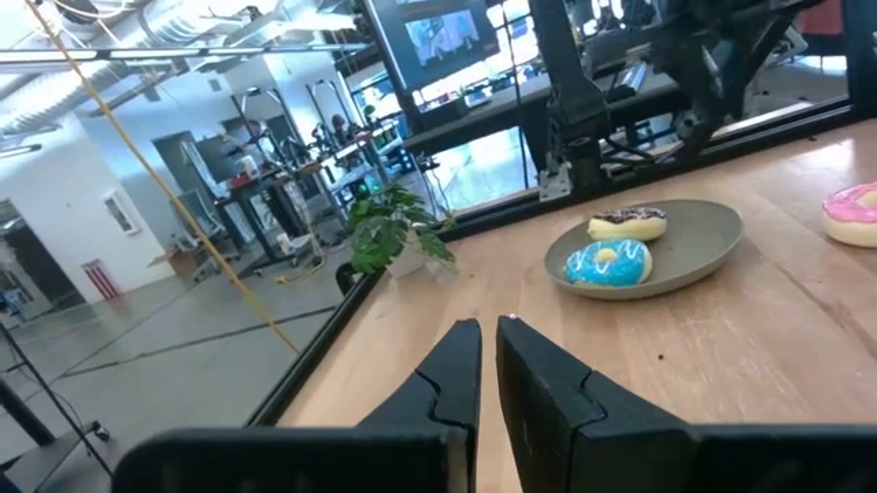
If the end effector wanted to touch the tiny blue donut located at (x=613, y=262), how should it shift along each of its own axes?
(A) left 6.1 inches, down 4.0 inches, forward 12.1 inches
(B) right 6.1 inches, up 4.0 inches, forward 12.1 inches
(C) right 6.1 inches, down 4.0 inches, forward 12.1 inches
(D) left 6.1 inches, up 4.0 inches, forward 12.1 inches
(C) right 6.1 inches, down 4.0 inches, forward 12.1 inches
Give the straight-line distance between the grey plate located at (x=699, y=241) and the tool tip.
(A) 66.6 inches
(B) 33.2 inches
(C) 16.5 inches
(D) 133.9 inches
(C) 16.5 inches
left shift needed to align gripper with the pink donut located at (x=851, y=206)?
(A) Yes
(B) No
(B) No
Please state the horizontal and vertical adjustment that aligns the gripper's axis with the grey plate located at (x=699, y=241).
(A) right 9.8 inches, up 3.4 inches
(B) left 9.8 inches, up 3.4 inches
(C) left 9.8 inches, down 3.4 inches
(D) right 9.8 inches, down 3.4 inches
(D) right 9.8 inches, down 3.4 inches
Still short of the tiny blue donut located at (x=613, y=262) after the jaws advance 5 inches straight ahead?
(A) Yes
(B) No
(A) Yes
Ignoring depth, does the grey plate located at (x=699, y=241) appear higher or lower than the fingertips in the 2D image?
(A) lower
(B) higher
(B) higher
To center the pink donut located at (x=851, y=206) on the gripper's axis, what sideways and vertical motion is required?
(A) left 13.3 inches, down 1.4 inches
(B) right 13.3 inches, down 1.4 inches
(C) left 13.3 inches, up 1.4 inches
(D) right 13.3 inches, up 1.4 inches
(B) right 13.3 inches, down 1.4 inches
